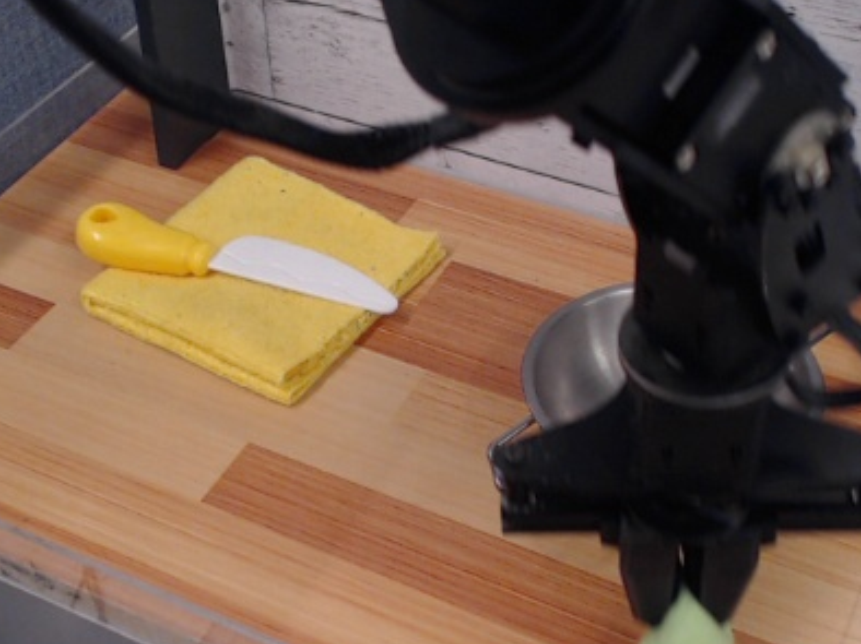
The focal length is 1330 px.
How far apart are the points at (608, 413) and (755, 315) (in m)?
0.074
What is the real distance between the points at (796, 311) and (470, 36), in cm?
11.9
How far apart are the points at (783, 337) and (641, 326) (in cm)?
3.6
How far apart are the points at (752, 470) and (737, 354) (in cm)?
4.8
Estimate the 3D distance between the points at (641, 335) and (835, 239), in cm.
5.3
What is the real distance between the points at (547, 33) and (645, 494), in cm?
17.7
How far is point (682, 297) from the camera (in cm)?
28.6
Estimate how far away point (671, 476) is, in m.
0.330
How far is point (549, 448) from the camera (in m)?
0.347
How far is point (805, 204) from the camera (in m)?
0.253
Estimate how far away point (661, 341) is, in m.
0.303
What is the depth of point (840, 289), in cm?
28.6
